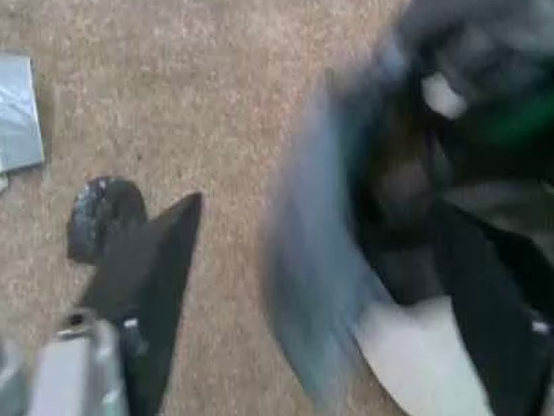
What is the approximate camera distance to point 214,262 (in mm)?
363

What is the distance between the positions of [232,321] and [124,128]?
0.169m

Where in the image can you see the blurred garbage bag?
(444,168)

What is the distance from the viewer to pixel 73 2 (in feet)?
1.504

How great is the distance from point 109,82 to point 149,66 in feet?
0.131

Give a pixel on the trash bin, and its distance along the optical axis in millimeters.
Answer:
[431,374], 328 millimeters

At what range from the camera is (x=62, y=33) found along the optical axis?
0.438 m

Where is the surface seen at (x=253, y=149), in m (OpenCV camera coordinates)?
(-0.022, -0.041, 0.419)

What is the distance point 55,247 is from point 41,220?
0.074ft

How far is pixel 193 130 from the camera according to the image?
0.416 metres

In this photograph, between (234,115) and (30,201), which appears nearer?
(30,201)

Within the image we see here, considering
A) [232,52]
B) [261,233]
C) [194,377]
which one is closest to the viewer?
[194,377]

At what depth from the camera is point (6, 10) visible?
1.437 ft

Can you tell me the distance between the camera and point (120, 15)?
0.463 metres

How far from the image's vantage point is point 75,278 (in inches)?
13.33

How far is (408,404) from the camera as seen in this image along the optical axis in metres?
0.328

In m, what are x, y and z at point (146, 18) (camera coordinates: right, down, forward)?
(-0.136, -0.148, 0.467)

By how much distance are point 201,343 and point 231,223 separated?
8.4 centimetres

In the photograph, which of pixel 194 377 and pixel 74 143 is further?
pixel 74 143
